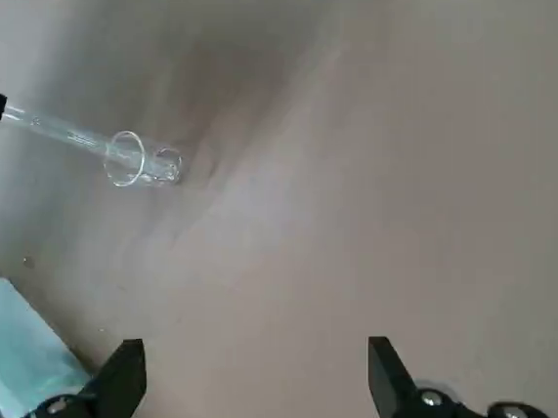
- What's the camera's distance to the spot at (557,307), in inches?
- 10.2 in.
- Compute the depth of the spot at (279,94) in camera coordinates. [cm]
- 34.5 cm.
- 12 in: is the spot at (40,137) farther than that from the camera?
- Yep.
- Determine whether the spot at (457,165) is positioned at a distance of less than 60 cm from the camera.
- Yep.
